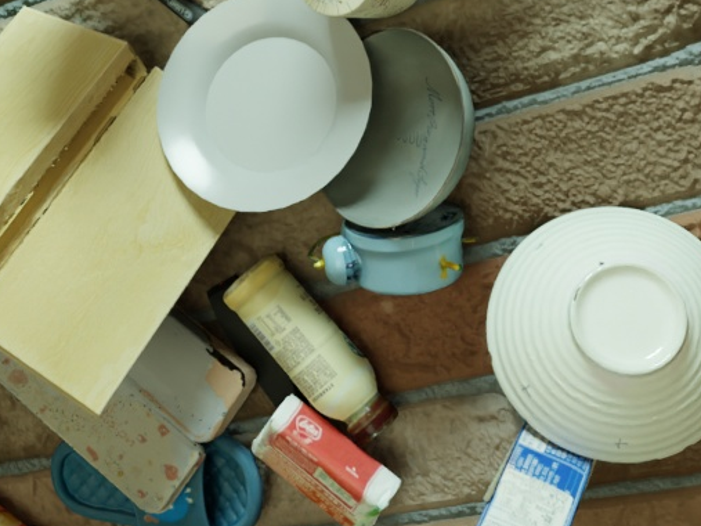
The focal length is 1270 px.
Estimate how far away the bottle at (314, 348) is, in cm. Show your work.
Edge pixels: (233, 278), (372, 439)
Actual size parallel to the image plane ≈ 16.8 cm
Apparent size = √((372 − 233)² + (439 − 278)²) = 213 px
Depth = focal length × actual size ÷ apparent size = 1270 × 16.8 ÷ 213 = 100.2 cm
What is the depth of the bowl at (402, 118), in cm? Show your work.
Edge pixels: (422, 33), (368, 229)
Actual size parallel to the image plane ≈ 14.8 cm
Apparent size = √((422 − 368)² + (229 − 33)²) = 203 px
Depth = focal length × actual size ÷ apparent size = 1270 × 14.8 ÷ 203 = 92.6 cm
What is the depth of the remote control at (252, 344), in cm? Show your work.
Edge pixels: (216, 284), (281, 403)
Actual size parallel to the image plane ≈ 11.2 cm
Apparent size = √((281 − 216)² + (403 − 284)²) = 136 px
Depth = focal length × actual size ÷ apparent size = 1270 × 11.2 ÷ 136 = 104.6 cm
